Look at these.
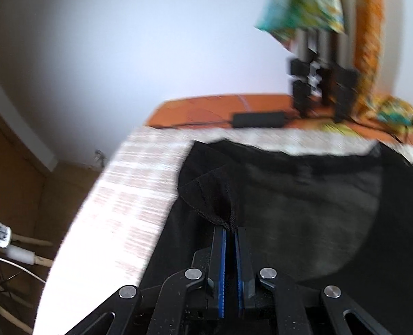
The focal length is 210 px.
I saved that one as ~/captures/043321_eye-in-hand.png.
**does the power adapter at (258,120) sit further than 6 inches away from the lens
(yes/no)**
Yes

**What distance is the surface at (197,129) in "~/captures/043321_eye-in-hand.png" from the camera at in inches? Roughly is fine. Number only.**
11

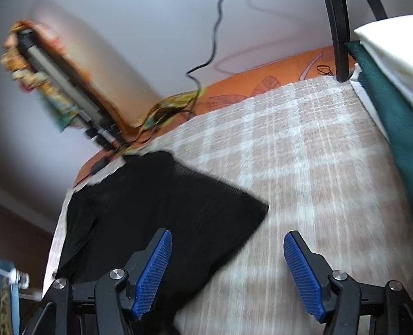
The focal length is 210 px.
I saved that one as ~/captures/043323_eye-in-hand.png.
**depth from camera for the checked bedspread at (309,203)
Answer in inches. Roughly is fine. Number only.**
4

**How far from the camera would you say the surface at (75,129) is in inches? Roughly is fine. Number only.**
16

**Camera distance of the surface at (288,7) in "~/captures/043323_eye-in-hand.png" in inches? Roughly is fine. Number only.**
7

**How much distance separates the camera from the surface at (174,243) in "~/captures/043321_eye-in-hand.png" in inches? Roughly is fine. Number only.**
6

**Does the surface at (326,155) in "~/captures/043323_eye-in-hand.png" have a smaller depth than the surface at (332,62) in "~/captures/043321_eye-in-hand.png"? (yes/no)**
Yes

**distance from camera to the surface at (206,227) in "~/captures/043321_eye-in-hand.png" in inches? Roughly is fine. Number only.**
6

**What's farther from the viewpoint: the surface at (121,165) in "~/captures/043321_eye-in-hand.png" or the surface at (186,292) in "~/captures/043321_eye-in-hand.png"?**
surface at (121,165) in "~/captures/043321_eye-in-hand.png"

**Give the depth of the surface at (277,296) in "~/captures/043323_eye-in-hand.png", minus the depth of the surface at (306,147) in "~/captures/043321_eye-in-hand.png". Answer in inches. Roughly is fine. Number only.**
-4

